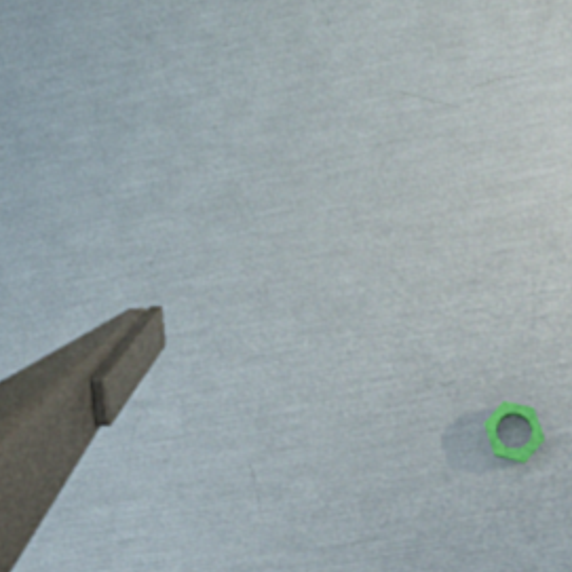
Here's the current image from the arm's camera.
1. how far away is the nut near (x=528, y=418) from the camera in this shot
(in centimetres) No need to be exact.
30
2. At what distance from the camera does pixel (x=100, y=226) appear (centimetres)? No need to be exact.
39
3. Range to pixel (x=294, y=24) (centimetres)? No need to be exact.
39
